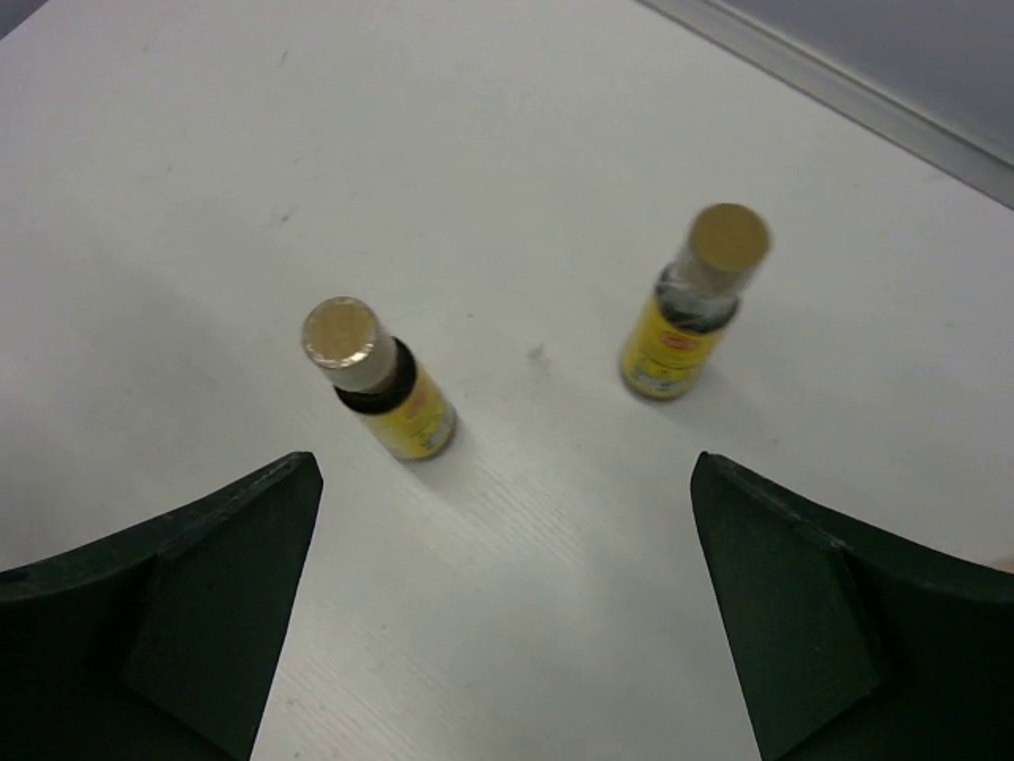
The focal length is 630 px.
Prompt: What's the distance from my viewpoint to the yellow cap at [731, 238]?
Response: The camera's distance to the yellow cap at [731, 238] comes out to 220 mm.

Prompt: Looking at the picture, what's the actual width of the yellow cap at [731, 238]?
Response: The physical width of the yellow cap at [731, 238] comes out to 28 mm.

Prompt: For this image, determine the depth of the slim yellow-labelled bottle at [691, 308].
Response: The slim yellow-labelled bottle at [691, 308] sits 249 mm from the camera.

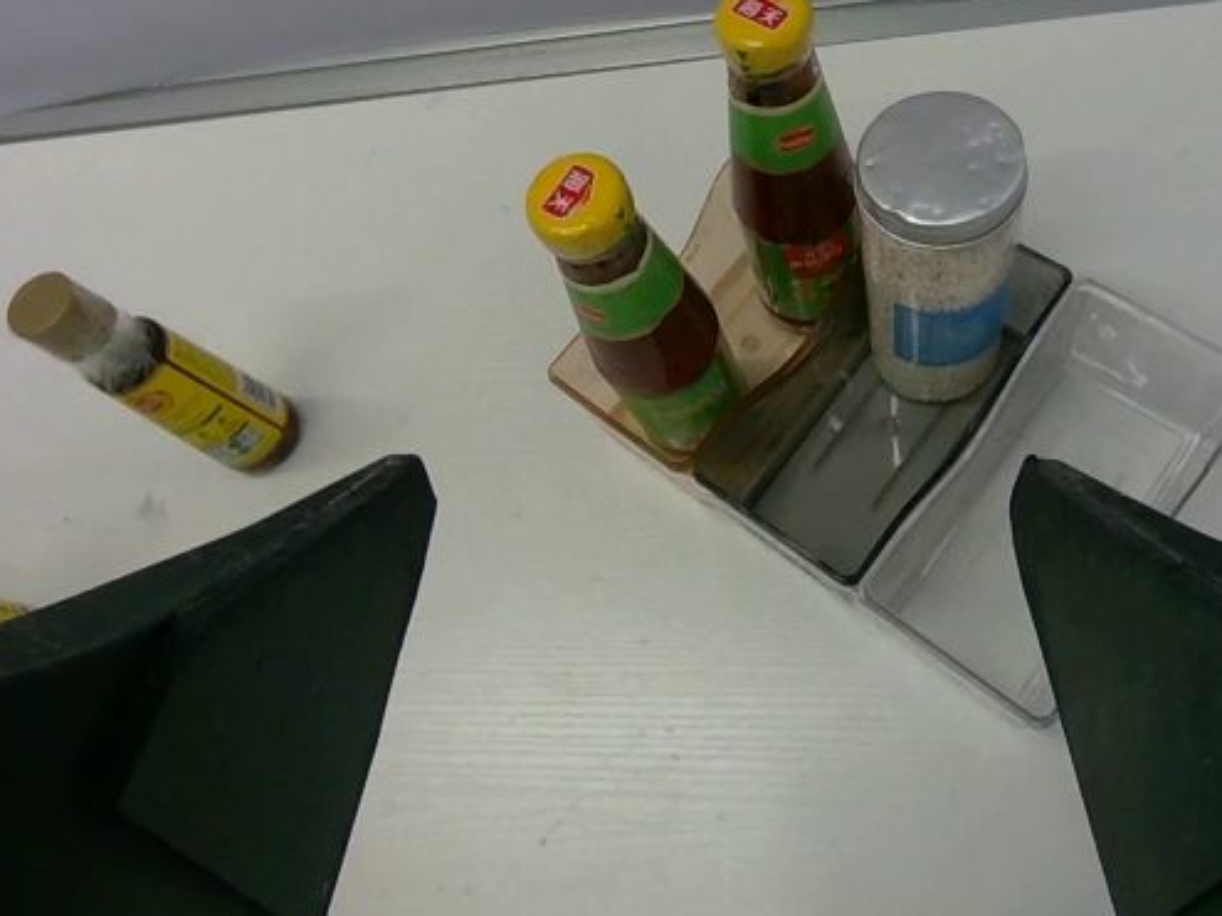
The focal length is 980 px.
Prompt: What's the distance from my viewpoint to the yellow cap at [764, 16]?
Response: The camera's distance to the yellow cap at [764, 16] comes out to 313 mm.

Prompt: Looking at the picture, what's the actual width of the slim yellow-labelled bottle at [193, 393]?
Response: The physical width of the slim yellow-labelled bottle at [193, 393] comes out to 37 mm.

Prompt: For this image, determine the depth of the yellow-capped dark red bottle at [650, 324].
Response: The yellow-capped dark red bottle at [650, 324] sits 339 mm from the camera.

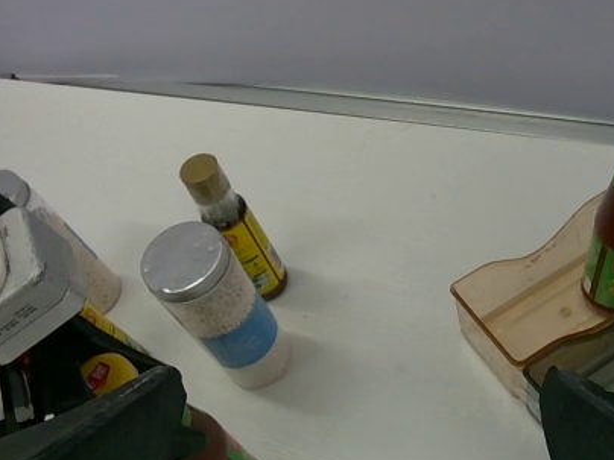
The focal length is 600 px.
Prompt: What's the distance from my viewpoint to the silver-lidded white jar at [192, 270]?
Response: The camera's distance to the silver-lidded white jar at [192, 270] comes out to 375 mm.

